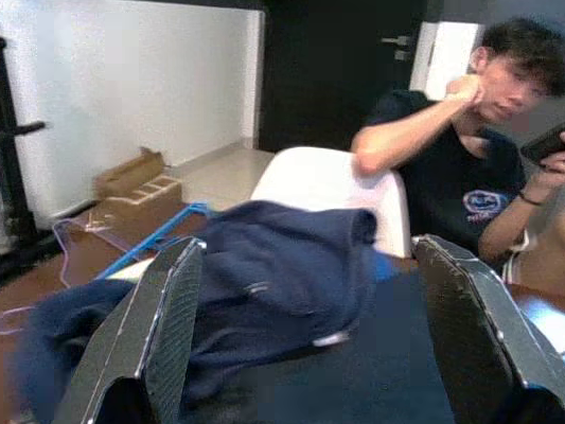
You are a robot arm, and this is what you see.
farther from viewpoint the spot at pixel [373, 392] vs the spot at pixel [279, 207] ... The spot at pixel [279, 207]
farther from viewpoint the spot at pixel [206, 325] vs the spot at pixel [134, 354] ... The spot at pixel [206, 325]
farther from viewpoint the spot at pixel [518, 340] vs the spot at pixel [479, 224] ... The spot at pixel [479, 224]
distance camera to the spot at pixel [172, 323] ... 8.2 cm
Euclidean distance the spot at pixel [279, 207] to the spot at pixel [518, 340] ... 37.4 cm
